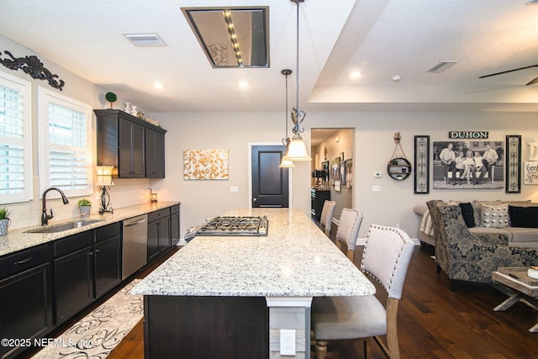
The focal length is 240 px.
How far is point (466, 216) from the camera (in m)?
3.65
